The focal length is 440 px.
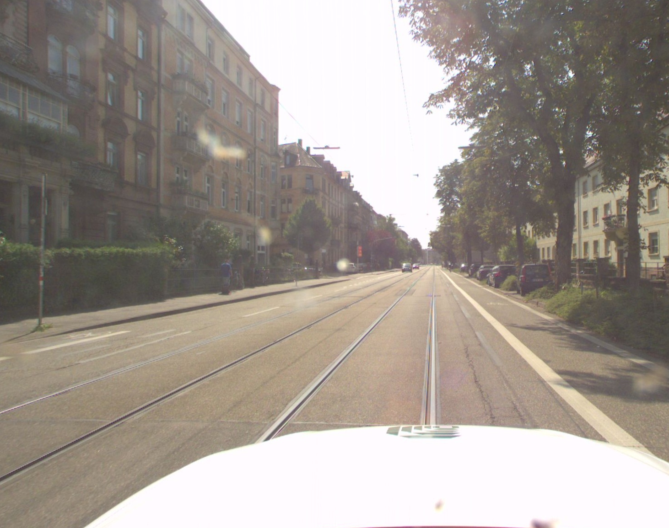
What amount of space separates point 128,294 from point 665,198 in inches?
1170

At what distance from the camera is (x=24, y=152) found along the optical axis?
61.6ft

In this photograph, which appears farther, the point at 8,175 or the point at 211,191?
the point at 211,191

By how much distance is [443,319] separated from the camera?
11926 millimetres

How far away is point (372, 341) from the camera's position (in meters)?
8.94

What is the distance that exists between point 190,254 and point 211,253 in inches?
208

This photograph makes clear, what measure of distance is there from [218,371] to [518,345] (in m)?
5.14

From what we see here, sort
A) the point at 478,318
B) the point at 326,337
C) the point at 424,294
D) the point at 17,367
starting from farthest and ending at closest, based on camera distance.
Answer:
the point at 424,294, the point at 478,318, the point at 326,337, the point at 17,367

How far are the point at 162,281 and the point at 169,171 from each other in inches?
543

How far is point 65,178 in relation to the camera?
20474 millimetres

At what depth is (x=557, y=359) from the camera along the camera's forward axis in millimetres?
6527

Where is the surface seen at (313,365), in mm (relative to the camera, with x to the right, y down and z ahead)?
(-257, 1542, 7029)

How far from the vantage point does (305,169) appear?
66642 mm

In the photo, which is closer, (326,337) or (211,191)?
(326,337)

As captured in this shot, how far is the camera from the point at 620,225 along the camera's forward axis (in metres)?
31.6

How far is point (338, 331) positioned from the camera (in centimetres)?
1036

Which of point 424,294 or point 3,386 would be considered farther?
point 424,294

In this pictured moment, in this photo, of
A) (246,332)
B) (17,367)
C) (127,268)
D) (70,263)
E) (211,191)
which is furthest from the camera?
(211,191)

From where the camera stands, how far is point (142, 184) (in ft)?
95.7

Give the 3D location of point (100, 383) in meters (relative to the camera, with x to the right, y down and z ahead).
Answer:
(-2.94, 1.53, 6.50)

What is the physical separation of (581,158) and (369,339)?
1246 centimetres

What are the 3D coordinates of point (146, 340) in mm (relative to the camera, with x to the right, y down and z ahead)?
(-3709, 1541, 10024)

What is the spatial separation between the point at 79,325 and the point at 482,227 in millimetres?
36990
